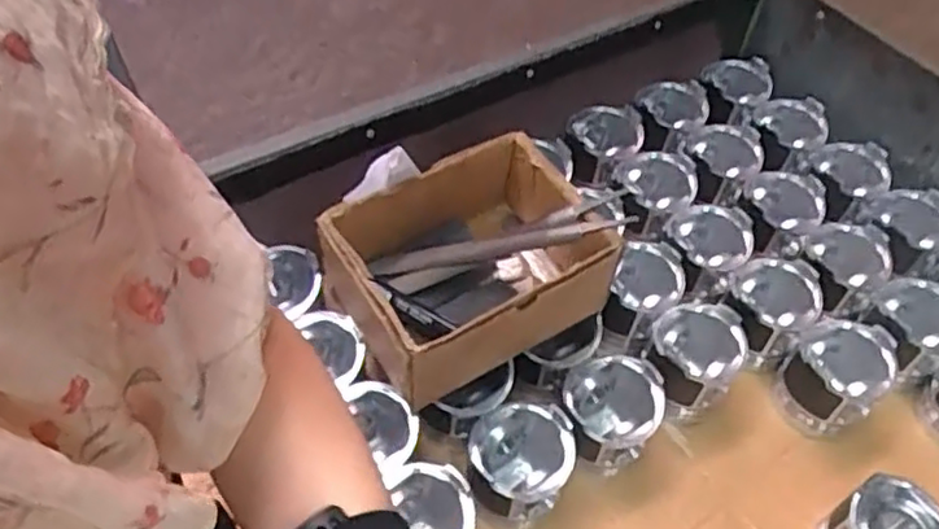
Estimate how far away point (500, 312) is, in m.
0.613
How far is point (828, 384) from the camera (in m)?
0.689
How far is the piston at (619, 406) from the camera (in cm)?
67.4
